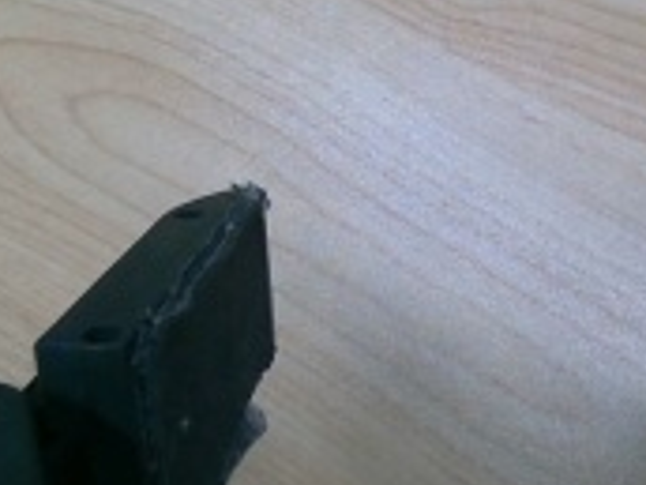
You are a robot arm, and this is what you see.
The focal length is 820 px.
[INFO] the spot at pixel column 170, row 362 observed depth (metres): 0.073
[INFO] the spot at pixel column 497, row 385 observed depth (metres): 0.120
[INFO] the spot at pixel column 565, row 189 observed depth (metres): 0.133
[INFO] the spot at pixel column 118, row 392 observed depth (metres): 0.069
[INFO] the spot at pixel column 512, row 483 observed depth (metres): 0.114
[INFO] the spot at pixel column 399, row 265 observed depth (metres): 0.131
